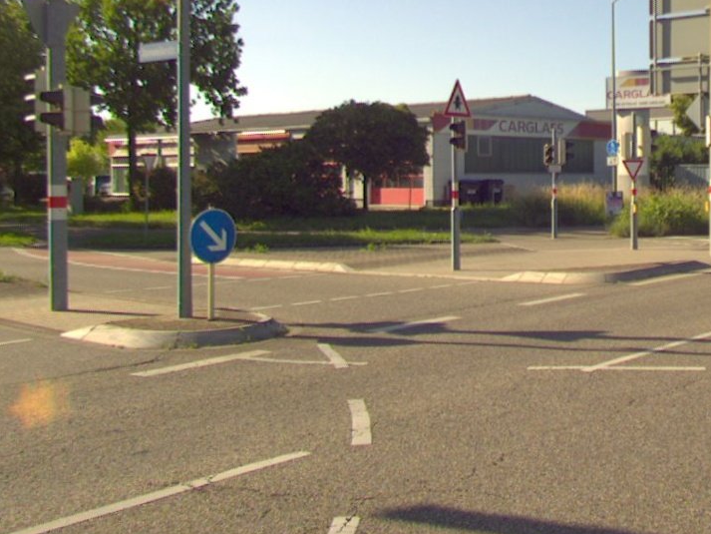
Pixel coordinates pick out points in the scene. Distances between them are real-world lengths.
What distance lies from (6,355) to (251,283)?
26.7 ft

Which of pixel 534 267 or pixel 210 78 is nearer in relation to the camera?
pixel 534 267

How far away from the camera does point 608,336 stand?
10.2 meters

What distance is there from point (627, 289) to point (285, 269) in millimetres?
8872

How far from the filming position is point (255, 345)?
11.0 meters

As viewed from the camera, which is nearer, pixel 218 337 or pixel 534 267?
pixel 218 337

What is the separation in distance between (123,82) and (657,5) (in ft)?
82.6

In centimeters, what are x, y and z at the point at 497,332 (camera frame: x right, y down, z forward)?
(157, 71, 1098)

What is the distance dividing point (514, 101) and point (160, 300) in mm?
39616

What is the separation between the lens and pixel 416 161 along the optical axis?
129ft

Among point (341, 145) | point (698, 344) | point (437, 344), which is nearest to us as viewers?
point (698, 344)

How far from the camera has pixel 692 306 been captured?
1248cm

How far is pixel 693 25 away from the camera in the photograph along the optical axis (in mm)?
20683

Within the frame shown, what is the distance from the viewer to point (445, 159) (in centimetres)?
4754

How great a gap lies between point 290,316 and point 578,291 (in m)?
4.52

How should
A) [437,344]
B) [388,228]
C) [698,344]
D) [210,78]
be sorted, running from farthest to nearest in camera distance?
[210,78], [388,228], [437,344], [698,344]

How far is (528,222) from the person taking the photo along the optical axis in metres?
35.5

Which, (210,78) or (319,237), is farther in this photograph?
(210,78)

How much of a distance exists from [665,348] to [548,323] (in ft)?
7.31

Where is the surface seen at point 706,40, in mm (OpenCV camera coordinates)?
(7591, -4755, 20474)

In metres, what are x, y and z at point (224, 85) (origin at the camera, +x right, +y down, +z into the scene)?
(-5.46, -7.63, 43.94)

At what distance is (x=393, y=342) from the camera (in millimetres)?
10632

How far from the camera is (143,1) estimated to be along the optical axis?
41302 millimetres
